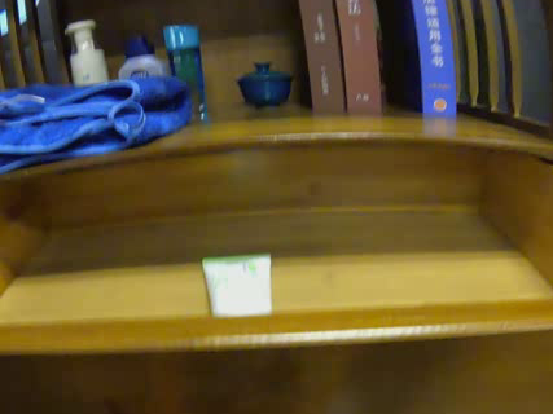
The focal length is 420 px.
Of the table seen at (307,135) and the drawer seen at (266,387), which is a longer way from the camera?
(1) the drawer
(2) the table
2
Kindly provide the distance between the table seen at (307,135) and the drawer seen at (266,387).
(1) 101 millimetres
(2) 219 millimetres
2
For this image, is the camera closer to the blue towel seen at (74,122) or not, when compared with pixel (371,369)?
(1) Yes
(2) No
2
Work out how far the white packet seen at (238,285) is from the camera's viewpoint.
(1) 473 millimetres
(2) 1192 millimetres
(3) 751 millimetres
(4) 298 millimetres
4
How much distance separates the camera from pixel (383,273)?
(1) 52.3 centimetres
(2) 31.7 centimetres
2
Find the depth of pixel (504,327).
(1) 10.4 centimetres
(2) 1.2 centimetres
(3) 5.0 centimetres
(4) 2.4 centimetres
1
